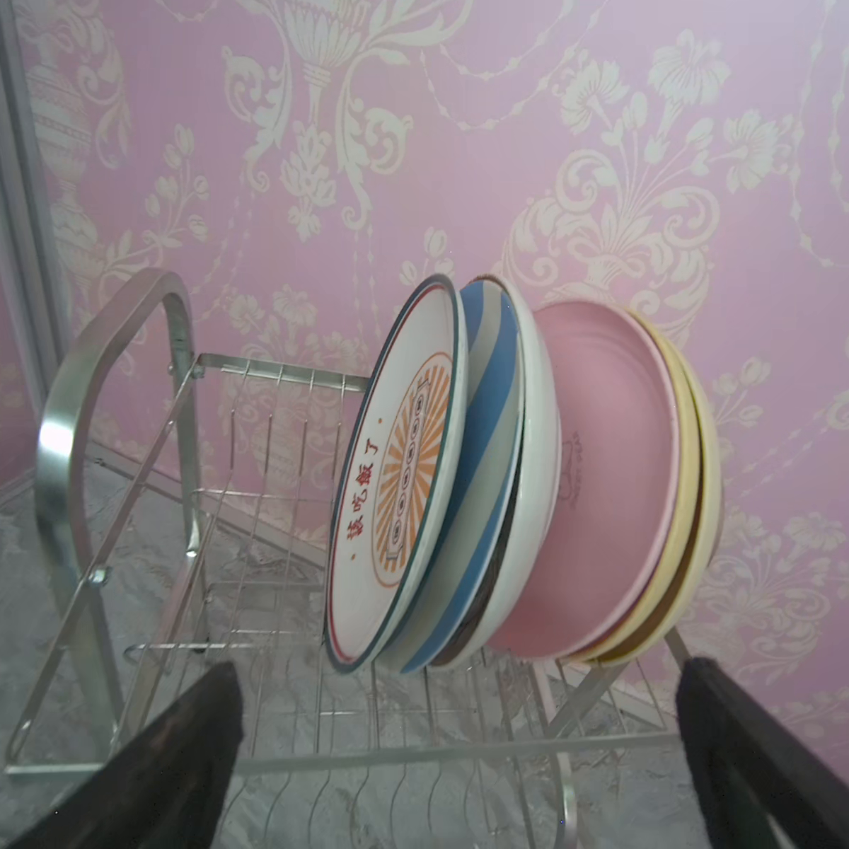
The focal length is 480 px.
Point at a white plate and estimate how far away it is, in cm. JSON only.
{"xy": [362, 570], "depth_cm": 29.1}
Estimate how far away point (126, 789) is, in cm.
6.5
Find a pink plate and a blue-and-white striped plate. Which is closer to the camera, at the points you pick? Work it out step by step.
Pink plate: pixel (612, 381), depth: about 27.1 cm
Blue-and-white striped plate: pixel (484, 475), depth: about 19.4 cm
Compare the depths: 19.4 < 27.1
Closer: blue-and-white striped plate
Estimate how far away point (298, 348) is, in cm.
52.8
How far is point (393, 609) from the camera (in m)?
0.179
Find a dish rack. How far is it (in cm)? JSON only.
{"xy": [475, 794], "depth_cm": 47.9}
